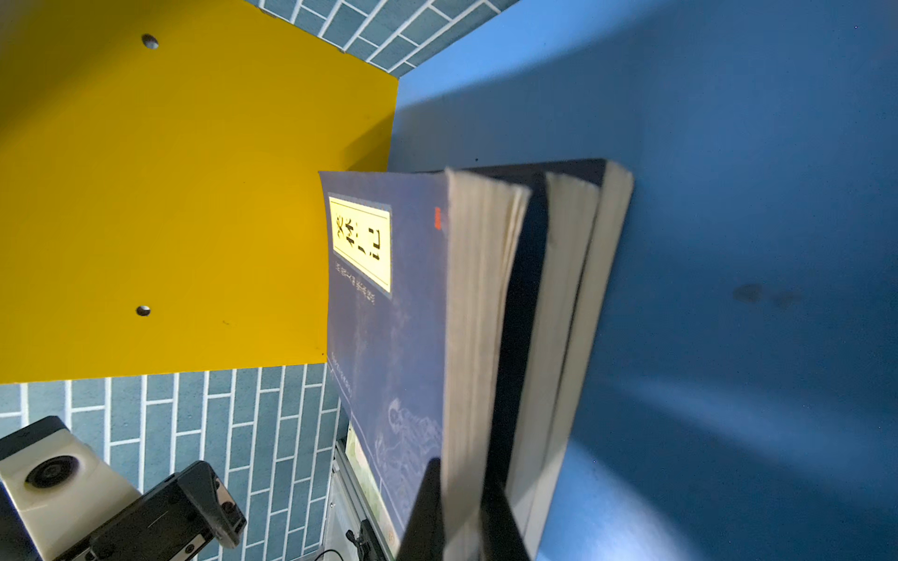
### To decrease the gap between the yellow title label at (360, 223) and the book at (497, 298) by moving only the yellow title label at (360, 223), do I sweep it left or right in the image? Return JSON.
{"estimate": "right"}

### If a depth image from this camera shows near things brighter, would the yellow title label at (360, 223) appear darker than the book at (497, 298)? Return JSON.
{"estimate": "yes"}

### To slide the book at (497, 298) toward the yellow title label at (360, 223), which way do I push it, right or left, from the camera's view? Return JSON.
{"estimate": "left"}

